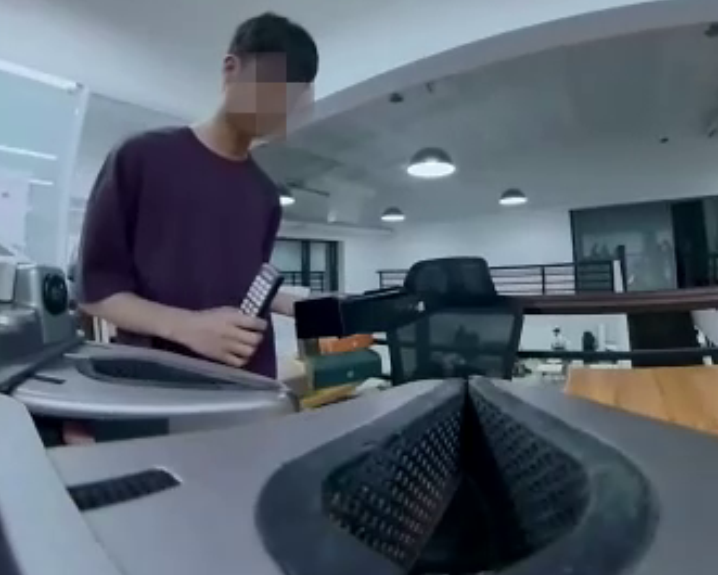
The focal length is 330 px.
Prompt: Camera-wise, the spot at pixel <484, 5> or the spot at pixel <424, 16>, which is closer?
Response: The spot at pixel <484, 5>.

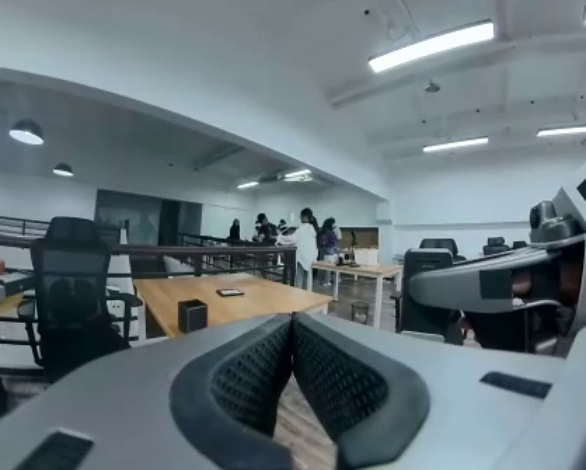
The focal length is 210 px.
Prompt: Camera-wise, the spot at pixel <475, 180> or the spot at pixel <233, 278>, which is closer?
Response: The spot at pixel <233, 278>.

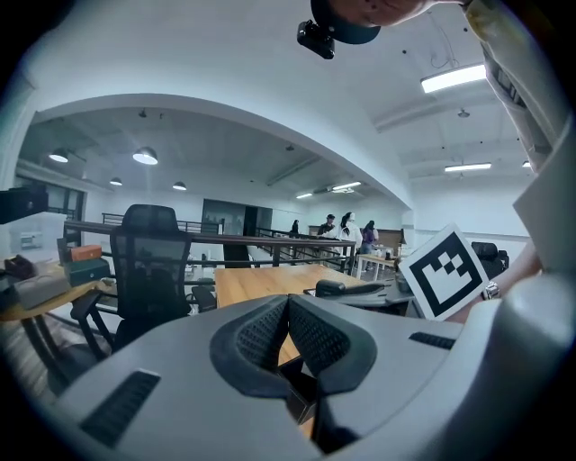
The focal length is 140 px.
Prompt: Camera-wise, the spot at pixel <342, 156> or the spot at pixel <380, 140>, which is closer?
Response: The spot at pixel <342, 156>.

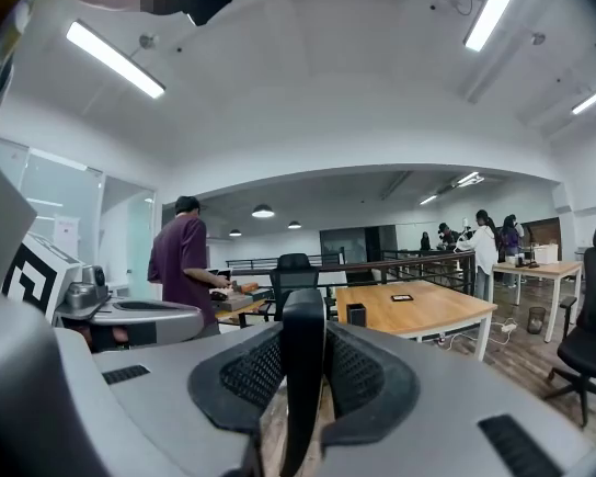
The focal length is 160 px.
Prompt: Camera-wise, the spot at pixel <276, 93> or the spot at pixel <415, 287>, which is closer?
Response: The spot at pixel <415, 287>.

